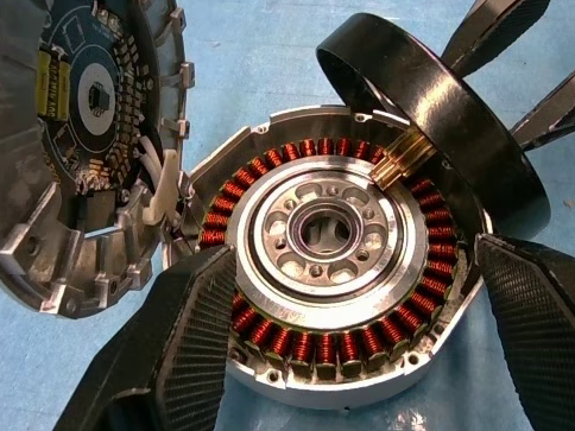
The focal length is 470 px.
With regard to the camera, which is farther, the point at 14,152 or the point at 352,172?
the point at 352,172

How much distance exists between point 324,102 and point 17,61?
5.44 inches

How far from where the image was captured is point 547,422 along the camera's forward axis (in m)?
0.07

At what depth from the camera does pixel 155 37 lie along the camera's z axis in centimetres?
11.6

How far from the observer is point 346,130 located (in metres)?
0.15

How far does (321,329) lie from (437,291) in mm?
32

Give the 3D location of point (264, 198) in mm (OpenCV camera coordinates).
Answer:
(-7, -5, 141)

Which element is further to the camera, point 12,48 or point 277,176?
point 277,176

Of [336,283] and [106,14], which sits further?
[336,283]

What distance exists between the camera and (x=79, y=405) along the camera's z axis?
0.213ft

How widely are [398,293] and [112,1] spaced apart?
3.76 inches

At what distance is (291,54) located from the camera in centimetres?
21.1

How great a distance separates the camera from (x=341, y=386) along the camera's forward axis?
106 millimetres

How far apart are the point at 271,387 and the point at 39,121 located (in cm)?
7.4

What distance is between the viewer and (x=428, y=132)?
0.10 metres

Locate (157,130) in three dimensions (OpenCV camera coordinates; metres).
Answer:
(-0.034, -0.022, 0.123)

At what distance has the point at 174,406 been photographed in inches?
2.73
